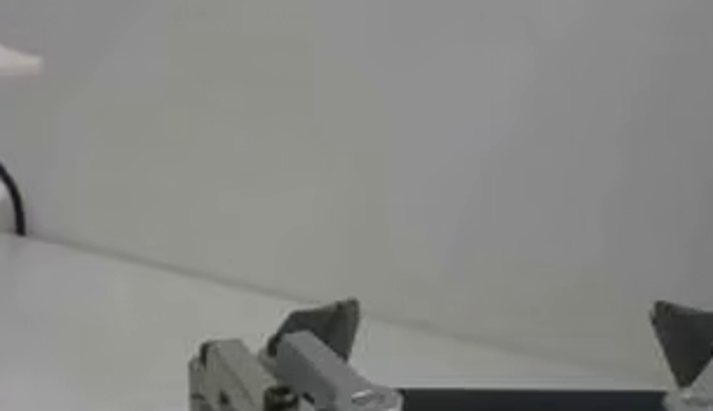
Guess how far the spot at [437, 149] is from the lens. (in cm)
about 61 centimeters
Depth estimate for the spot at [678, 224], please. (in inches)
about 23 inches
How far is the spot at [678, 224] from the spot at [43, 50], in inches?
about 21 inches
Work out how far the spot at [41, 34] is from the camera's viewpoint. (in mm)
about 671 millimeters
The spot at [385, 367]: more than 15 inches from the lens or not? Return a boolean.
true
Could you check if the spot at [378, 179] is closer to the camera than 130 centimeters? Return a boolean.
true
